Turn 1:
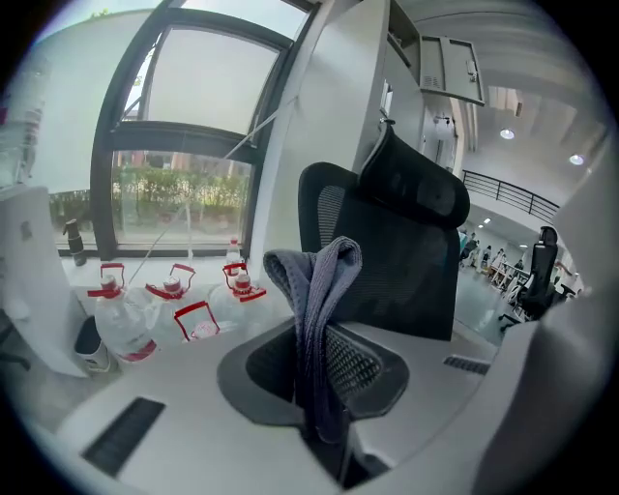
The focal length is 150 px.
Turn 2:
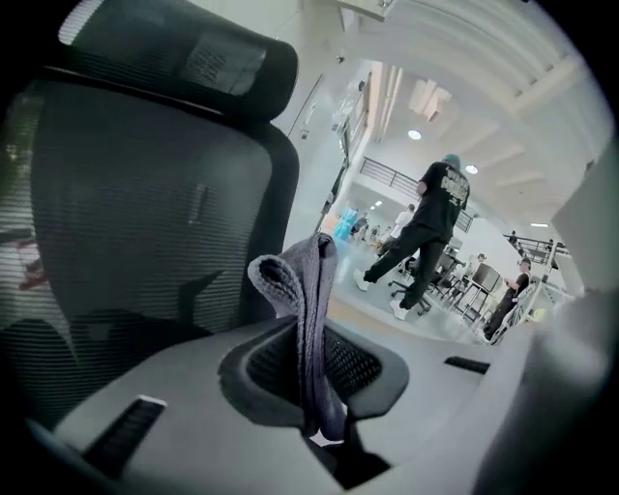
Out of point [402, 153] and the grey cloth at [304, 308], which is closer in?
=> the grey cloth at [304, 308]
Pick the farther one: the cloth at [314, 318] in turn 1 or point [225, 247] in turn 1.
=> point [225, 247] in turn 1
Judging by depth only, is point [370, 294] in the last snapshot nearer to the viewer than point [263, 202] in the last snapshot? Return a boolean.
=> false
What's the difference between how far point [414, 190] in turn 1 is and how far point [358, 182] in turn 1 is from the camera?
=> approximately 4.0 cm
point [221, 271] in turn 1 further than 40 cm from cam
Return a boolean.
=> true
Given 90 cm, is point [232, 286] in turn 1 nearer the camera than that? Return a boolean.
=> true
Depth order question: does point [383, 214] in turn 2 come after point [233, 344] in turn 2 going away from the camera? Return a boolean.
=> true
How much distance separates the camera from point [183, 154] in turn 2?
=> approximately 12.5 cm
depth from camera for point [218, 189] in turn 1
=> approximately 77.7 cm
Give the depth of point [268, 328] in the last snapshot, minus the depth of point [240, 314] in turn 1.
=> -39.8 cm
